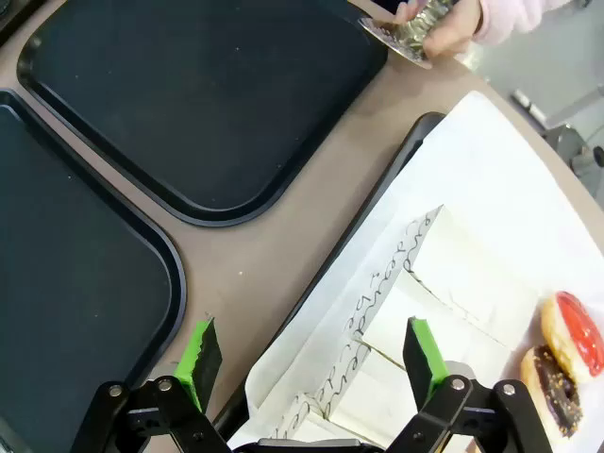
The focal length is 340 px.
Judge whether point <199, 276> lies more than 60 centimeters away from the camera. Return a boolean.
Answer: false
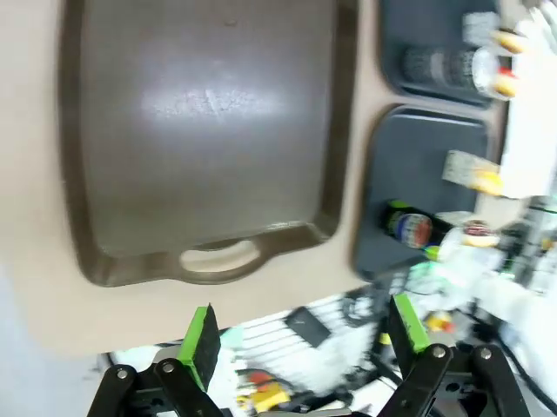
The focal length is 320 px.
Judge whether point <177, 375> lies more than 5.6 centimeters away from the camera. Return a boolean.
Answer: true
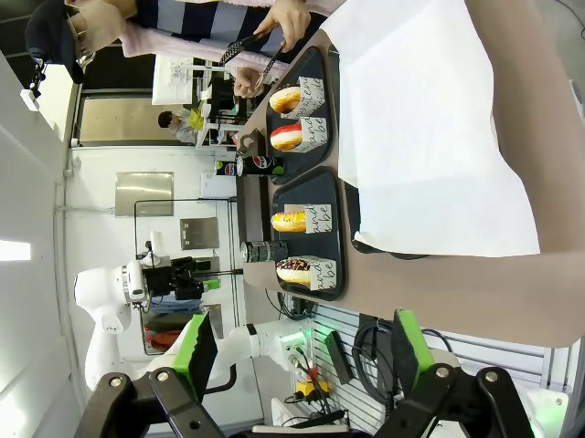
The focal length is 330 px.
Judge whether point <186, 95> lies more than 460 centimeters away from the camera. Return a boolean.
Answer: false
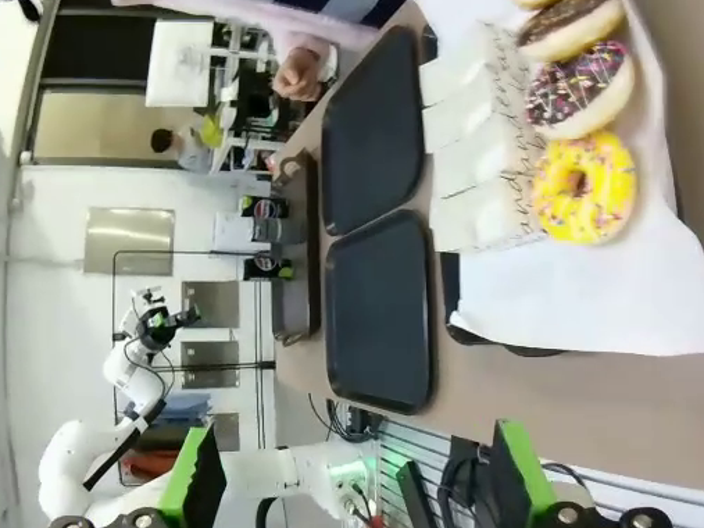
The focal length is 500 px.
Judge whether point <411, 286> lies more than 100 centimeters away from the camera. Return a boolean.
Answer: false
